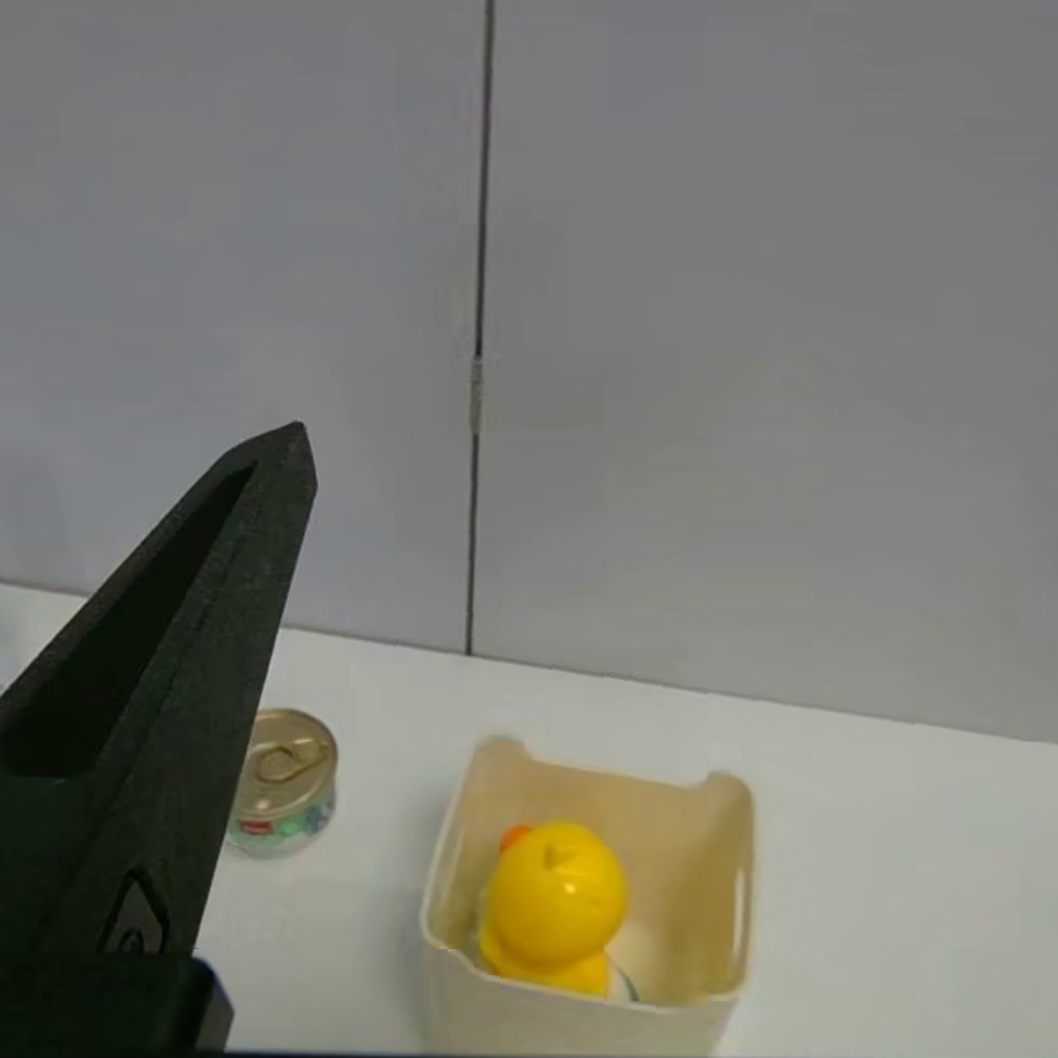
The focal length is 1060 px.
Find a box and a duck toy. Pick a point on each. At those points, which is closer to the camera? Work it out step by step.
Box: at (679, 830), depth ≈ 46.3 cm
Duck toy: at (557, 886), depth ≈ 40.2 cm
Depths: 40.2 < 46.3
Closer: duck toy
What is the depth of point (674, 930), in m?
0.49
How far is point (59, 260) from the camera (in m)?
0.50
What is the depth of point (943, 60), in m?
0.40
